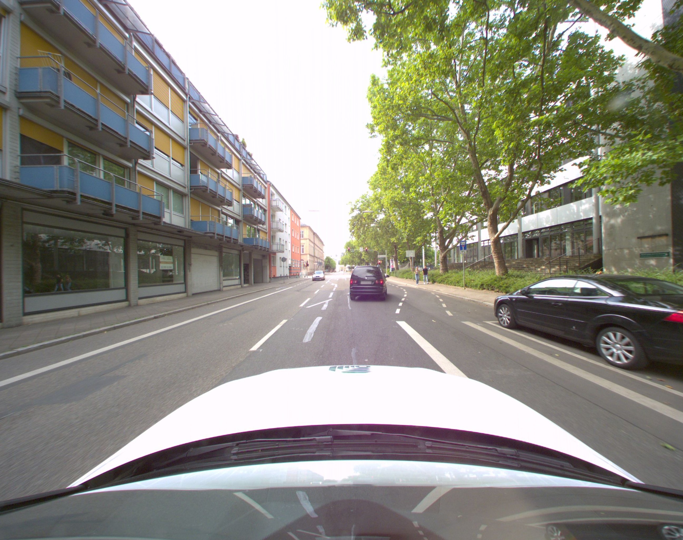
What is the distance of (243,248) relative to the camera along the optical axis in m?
23.2

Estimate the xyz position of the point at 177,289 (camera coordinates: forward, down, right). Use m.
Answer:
(14.35, 1.16, -9.48)

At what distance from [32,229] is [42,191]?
2173mm

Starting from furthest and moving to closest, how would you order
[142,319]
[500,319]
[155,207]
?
[155,207]
[142,319]
[500,319]

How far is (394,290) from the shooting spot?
60.7 feet

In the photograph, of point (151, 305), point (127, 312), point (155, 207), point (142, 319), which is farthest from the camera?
point (151, 305)

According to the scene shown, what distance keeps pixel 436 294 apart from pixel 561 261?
9.39 metres

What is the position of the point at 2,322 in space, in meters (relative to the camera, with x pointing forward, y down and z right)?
(6.86, 1.42, -9.23)

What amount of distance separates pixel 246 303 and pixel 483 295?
12.1m

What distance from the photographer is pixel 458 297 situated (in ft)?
45.4

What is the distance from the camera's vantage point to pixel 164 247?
15.1 meters

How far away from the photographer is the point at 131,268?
11.1 meters

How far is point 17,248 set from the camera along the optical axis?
7233 mm

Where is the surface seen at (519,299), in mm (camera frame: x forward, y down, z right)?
(6209, 738, 4206)

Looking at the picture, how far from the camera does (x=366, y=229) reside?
4662 centimetres

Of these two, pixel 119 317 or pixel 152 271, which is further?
pixel 152 271

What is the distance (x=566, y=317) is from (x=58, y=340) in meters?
11.3

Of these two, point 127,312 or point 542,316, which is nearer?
point 542,316

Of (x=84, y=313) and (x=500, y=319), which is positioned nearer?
(x=500, y=319)

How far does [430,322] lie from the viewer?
7.30m

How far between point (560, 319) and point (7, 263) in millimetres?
13689

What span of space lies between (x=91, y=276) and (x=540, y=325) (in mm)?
21371

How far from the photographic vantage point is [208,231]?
15.3 meters
